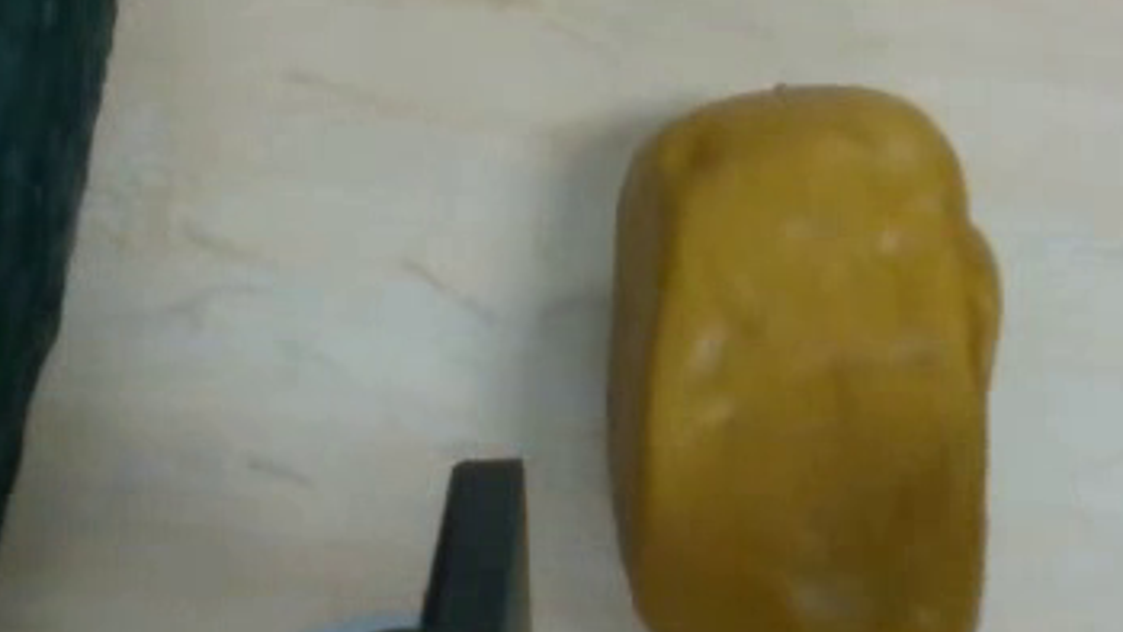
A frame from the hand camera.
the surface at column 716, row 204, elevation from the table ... 43 millimetres
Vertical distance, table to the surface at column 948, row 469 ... 47 millimetres
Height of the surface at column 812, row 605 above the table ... 42 millimetres
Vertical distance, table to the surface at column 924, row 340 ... 49 millimetres
